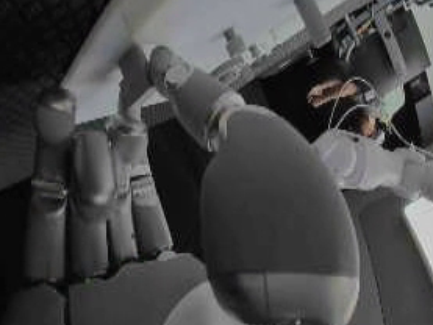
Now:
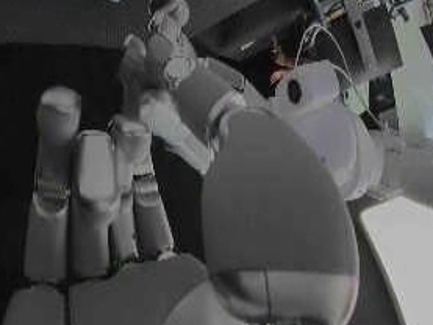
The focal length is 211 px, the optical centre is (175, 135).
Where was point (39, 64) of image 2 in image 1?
[155, 140]
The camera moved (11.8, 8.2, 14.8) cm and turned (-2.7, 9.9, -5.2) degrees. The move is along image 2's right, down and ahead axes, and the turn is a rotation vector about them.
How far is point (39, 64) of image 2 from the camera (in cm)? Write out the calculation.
Same point in image 1: (155, 140)
Lens distortion: too large to triangulate
Depth by eye ≈ 33.3 cm
